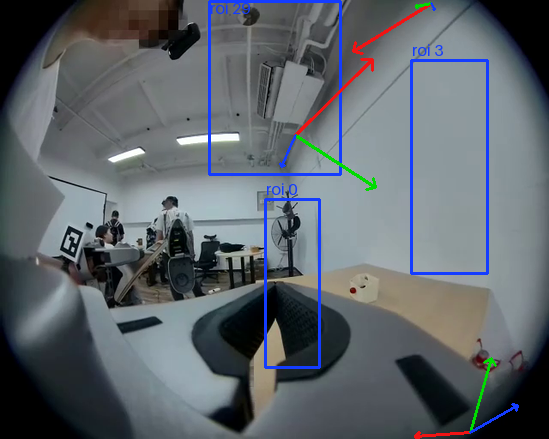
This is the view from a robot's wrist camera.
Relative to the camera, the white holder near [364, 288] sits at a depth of 0.5 m.
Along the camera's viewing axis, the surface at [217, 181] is 3.5 m out.
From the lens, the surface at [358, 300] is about 0.5 m away.
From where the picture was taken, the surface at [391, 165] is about 0.8 m away.
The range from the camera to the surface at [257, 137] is 2.8 m.
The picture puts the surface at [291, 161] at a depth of 3.4 m.
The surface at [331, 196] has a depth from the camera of 1.7 m.
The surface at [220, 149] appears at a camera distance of 3.2 m.
